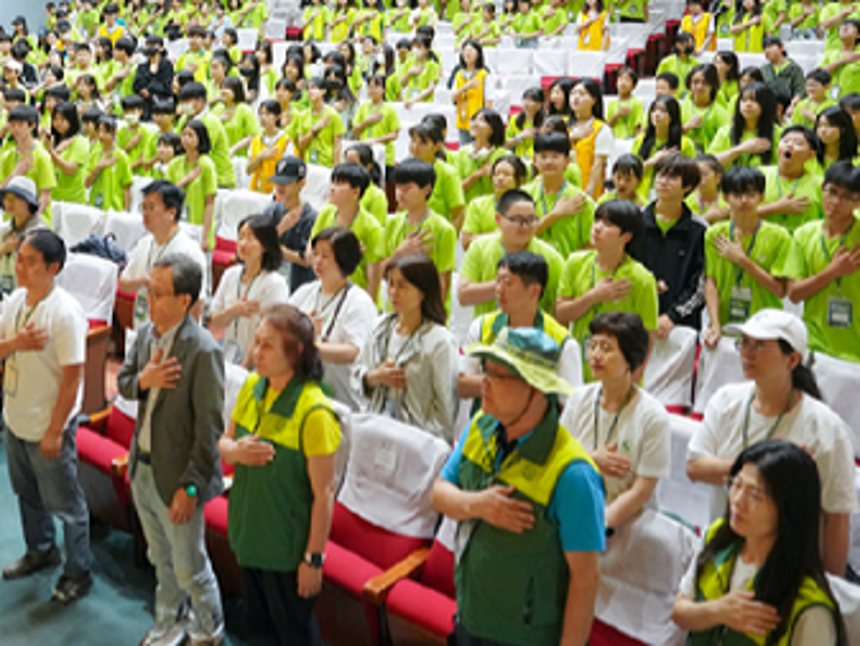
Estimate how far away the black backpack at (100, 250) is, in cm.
650.4
